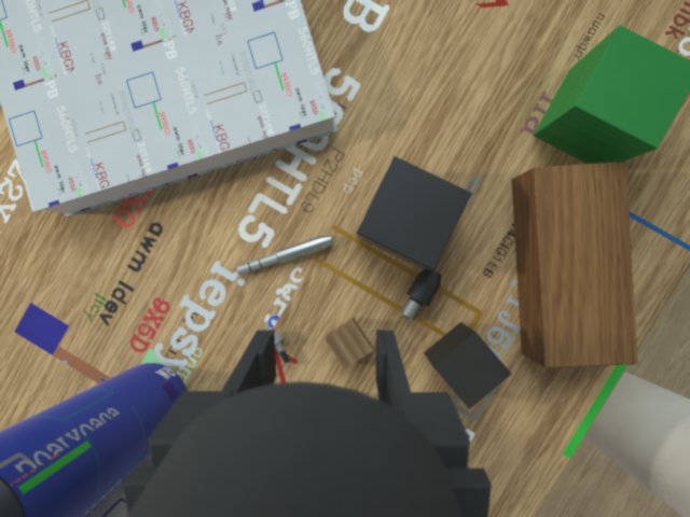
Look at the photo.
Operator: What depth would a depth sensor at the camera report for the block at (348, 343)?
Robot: 9.5 inches
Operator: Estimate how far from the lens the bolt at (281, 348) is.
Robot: 9.9 inches
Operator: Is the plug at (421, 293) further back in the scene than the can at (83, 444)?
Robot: yep
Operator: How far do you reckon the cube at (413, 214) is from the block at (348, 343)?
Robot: 3.7 inches
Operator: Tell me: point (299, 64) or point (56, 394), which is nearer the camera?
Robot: point (299, 64)
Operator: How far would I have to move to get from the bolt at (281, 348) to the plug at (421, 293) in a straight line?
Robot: 3.9 inches
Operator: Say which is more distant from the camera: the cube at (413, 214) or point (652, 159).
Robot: point (652, 159)
